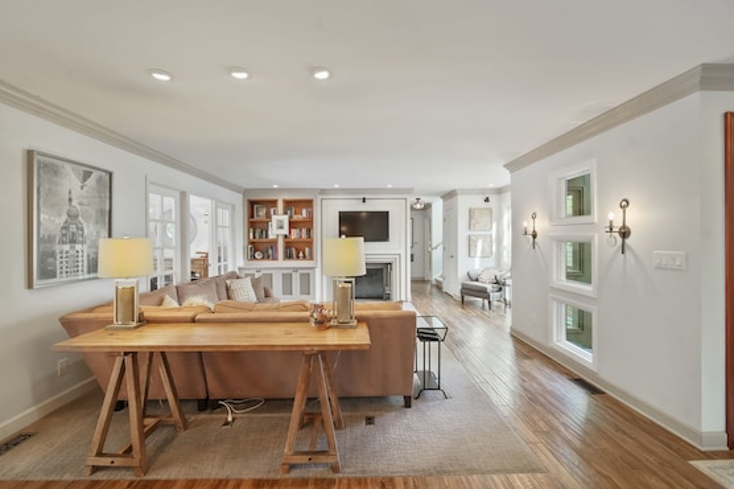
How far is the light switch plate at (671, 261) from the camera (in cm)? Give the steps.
Edge pixels: (653, 259), (686, 261)
Physical size ~ 23.4 cm
Apparent size = sqrt((686 - 653)**2 + (261 - 259)**2) = 33 px
Focal length ~ 350 px
Depth = focal length * physical size / apparent size = 350 * 23.4 / 33 = 248.2 cm
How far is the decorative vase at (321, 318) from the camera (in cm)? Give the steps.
Edge pixels: (320, 304), (320, 329)
Physical size ~ 18.5 cm
Apparent size = 329 - 304 = 25 px
Depth = focal length * physical size / apparent size = 350 * 18.5 / 25 = 259.0 cm
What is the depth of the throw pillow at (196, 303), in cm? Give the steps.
Edge pixels: (183, 300), (214, 305)
Physical size ~ 35.7 cm
Apparent size = sqrt((214 - 183)**2 + (305 - 300)**2) = 31 px
Depth = focal length * physical size / apparent size = 350 * 35.7 / 31 = 403.1 cm
